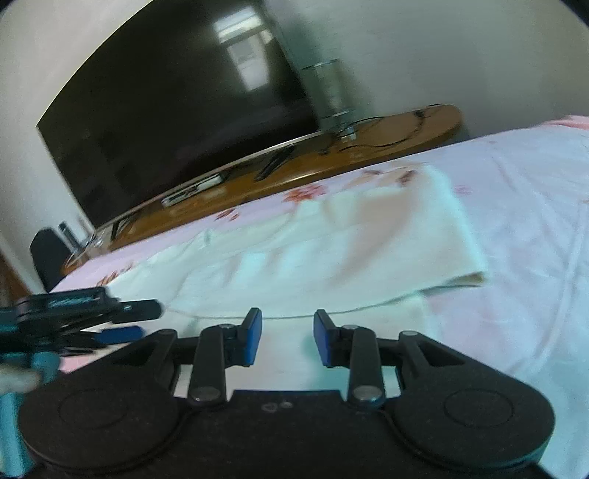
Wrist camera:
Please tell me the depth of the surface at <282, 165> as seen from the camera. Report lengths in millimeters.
859 millimeters
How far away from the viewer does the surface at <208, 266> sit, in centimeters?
34.1 centimeters
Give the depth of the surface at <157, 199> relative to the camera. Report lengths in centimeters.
102.6 centimeters
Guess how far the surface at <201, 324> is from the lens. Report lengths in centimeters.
25.8 centimeters
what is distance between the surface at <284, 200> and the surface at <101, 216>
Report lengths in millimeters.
1150 millimeters
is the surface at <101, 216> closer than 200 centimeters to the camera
yes
